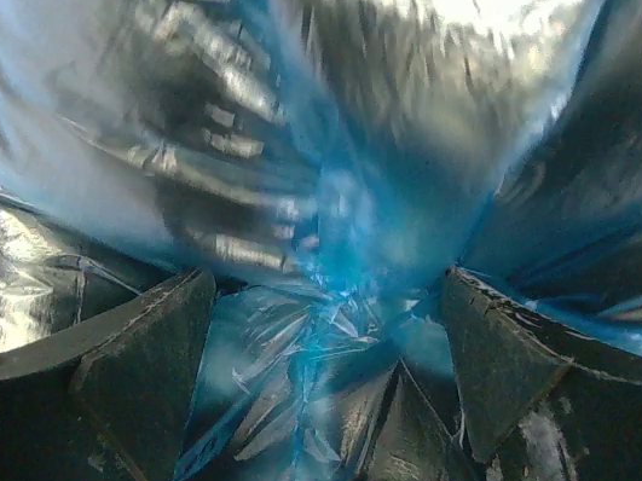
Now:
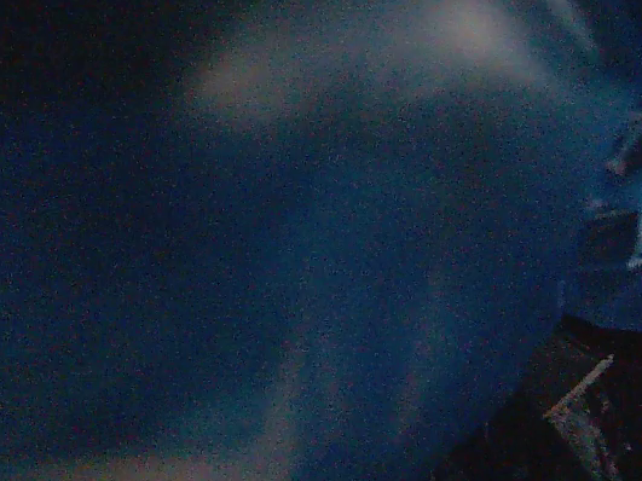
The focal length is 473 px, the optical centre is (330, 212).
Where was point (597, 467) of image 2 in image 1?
on the gripper
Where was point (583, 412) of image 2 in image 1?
on the gripper
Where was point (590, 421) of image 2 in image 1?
on the gripper
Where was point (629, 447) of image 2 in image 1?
on the gripper
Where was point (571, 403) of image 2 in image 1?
on the gripper
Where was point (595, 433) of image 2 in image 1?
on the gripper
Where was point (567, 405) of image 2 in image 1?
on the gripper
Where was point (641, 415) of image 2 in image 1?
on the gripper
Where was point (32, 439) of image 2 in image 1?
on the gripper
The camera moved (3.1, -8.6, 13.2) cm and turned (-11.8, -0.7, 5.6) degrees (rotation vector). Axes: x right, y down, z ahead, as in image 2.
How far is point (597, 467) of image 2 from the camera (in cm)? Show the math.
In image 1: it moves with the camera, so can't triangulate
Estimated depth ≈ 7.4 cm
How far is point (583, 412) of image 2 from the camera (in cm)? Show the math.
In image 1: it moves with the camera, so can't triangulate
Estimated depth ≈ 7.8 cm
